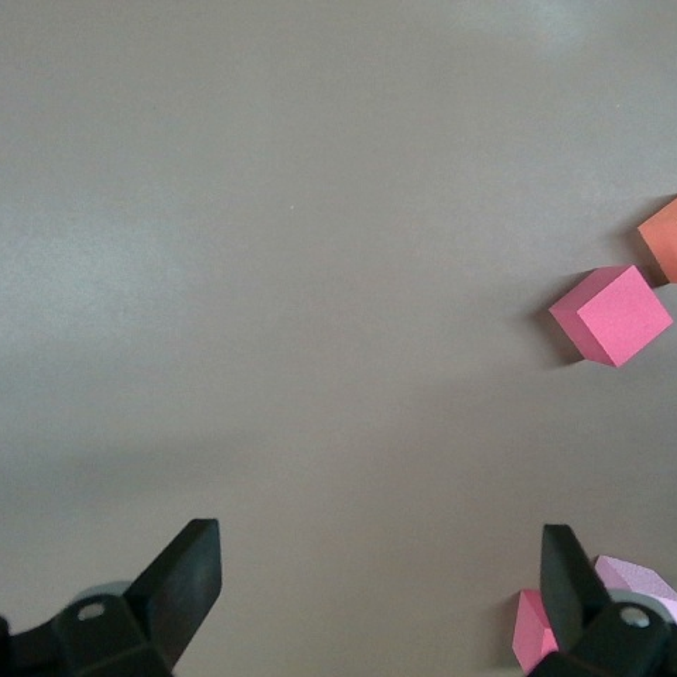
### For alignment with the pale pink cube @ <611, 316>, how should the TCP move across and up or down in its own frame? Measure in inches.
To line the gripper up with the pale pink cube @ <611, 316> in its own frame, it should move 6.5 inches to the right and 2.4 inches up.

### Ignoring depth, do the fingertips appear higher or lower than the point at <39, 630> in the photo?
In the photo, the fingertips appear higher than the point at <39, 630>.

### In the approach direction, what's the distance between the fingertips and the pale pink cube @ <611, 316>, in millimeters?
Around 277 millimeters to go.

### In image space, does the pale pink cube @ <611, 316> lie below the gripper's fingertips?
No.

